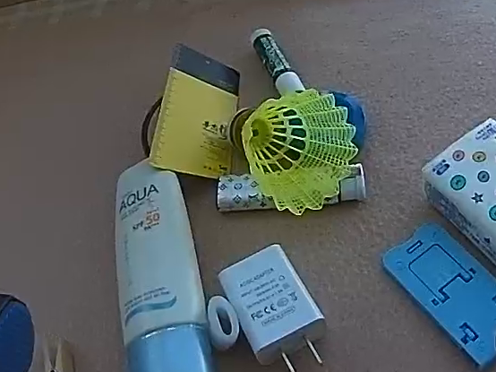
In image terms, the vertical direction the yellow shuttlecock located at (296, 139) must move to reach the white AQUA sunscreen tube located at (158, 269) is down.
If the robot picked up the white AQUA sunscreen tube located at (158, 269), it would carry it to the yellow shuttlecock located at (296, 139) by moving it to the right in the frame.
